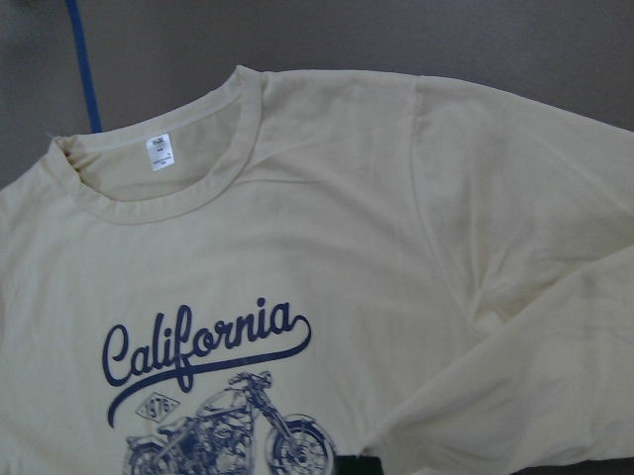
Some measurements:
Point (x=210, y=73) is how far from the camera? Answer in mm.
354 millimeters
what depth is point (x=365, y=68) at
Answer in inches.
13 inches
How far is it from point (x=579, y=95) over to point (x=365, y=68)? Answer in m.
0.14 meters
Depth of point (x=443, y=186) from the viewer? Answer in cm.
30 centimeters
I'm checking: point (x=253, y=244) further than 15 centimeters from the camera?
Yep
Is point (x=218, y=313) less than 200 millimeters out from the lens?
Nope
